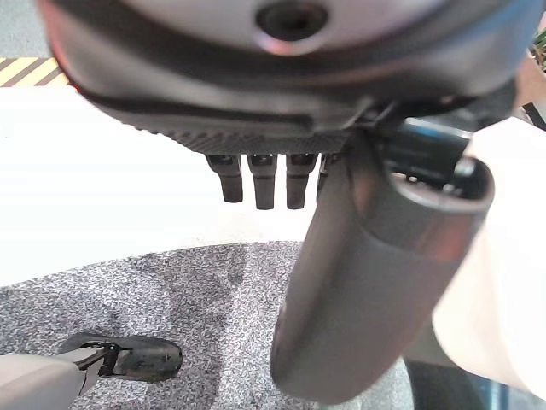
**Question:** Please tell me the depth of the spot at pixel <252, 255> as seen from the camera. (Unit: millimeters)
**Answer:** 572mm.

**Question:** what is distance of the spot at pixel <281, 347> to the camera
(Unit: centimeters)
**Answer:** 8.4cm.

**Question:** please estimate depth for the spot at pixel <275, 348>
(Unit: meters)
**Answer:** 0.089m.

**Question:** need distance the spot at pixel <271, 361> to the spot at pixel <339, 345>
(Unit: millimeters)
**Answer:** 40mm.

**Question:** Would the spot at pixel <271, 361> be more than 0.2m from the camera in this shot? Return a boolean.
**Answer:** False

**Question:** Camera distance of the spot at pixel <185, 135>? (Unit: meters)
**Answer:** 0.066m.

